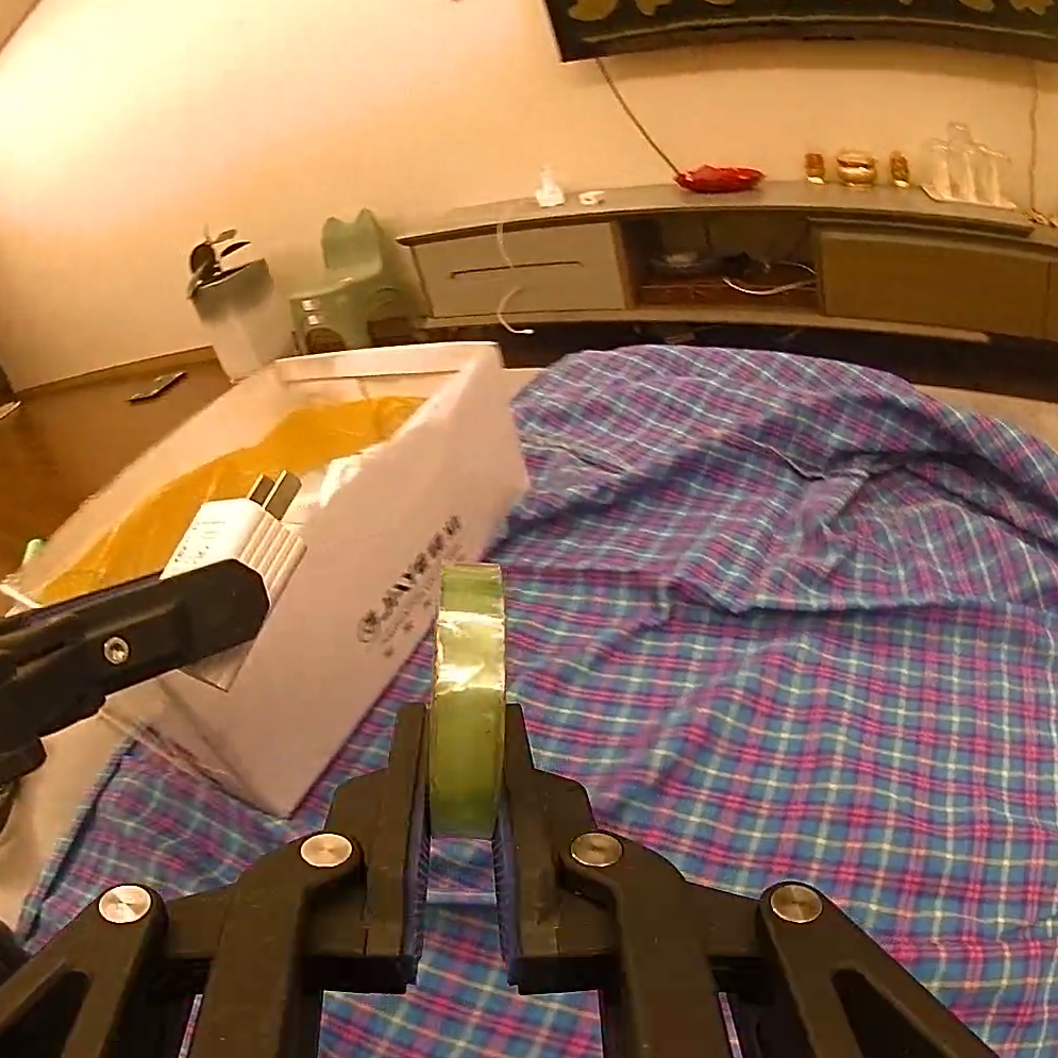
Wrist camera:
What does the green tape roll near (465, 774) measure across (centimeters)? 1.0 cm
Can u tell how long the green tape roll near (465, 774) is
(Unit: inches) 1.7 in
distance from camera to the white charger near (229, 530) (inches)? 5.8 in
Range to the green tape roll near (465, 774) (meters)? 0.092 m
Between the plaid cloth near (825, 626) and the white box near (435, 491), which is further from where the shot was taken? the white box
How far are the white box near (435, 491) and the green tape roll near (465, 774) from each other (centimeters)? 29.6 cm
